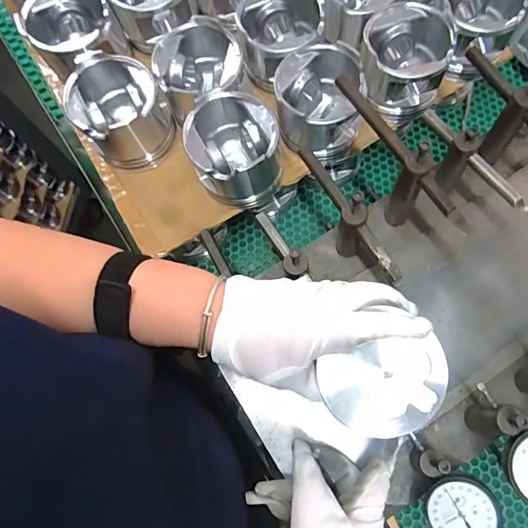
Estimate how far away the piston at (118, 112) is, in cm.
46.1
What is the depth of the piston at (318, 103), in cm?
46.3
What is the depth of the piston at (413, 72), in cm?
47.5
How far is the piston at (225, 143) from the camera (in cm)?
44.5
